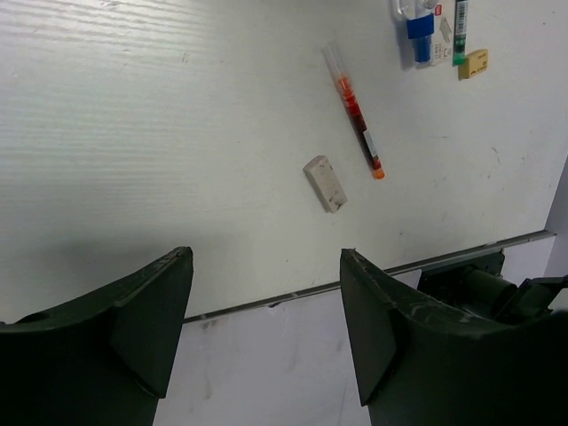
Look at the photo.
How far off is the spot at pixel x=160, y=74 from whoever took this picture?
22.7 centimeters
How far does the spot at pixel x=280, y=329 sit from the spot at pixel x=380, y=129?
22.2 centimeters
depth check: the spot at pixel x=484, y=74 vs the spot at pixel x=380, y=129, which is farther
the spot at pixel x=484, y=74
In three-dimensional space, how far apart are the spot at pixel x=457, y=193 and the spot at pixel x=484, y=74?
14.1 centimeters
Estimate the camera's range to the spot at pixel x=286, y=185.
30.4 centimeters
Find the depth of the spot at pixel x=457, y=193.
44.2 centimeters
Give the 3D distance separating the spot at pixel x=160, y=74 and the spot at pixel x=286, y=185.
13.2 centimeters
